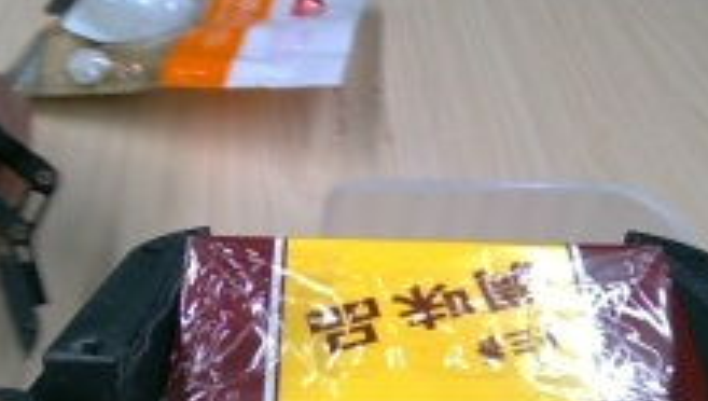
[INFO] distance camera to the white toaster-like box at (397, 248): No white toaster-like box visible
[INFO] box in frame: 1
